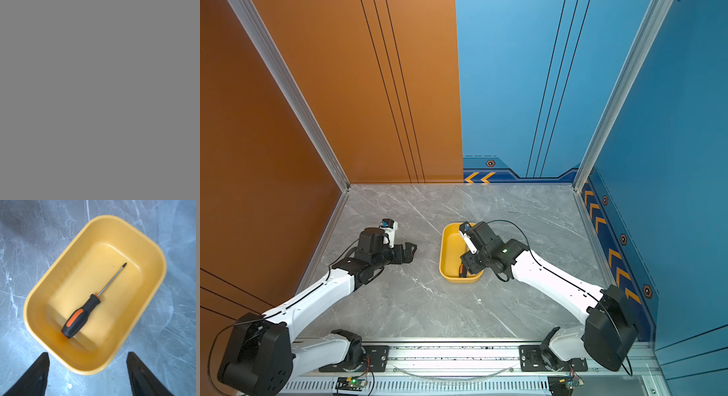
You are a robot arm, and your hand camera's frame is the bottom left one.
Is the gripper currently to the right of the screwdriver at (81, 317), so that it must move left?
Yes.
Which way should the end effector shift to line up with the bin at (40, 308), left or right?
left
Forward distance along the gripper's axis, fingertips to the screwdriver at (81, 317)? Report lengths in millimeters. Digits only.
103
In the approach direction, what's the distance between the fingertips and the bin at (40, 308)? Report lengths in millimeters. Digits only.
123
